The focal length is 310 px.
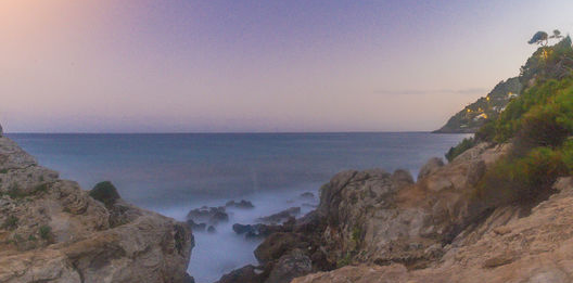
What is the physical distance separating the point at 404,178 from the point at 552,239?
40.2 feet

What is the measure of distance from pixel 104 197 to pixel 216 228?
530 inches

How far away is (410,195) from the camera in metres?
13.3

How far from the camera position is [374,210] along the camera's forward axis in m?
13.3

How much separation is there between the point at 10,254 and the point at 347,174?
14.9 meters

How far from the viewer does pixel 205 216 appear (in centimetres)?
2590

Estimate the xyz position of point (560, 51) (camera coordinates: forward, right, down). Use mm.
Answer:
(16551, 15218, -4997)

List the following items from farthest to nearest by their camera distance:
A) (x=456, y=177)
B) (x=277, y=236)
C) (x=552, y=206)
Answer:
(x=277, y=236), (x=456, y=177), (x=552, y=206)

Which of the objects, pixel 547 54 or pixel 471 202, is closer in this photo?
pixel 471 202

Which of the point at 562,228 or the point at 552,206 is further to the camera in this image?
the point at 552,206

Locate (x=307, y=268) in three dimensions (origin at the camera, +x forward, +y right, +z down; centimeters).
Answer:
(1206, 84, 496)

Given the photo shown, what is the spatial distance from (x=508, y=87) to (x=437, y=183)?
26.7m

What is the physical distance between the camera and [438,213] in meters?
11.1

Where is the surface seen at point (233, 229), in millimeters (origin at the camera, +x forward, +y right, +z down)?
(22076, -3687, 6221)

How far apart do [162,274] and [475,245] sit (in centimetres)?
776

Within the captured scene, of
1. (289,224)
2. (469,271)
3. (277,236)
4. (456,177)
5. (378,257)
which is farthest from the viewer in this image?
(289,224)

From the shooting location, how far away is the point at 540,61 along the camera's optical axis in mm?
18483

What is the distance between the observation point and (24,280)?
559cm

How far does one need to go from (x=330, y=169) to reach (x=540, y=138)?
45.5m

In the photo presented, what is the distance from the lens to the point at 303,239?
16.5 metres

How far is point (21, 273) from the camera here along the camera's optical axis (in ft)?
18.4

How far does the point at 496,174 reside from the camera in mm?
8771

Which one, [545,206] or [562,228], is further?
[545,206]
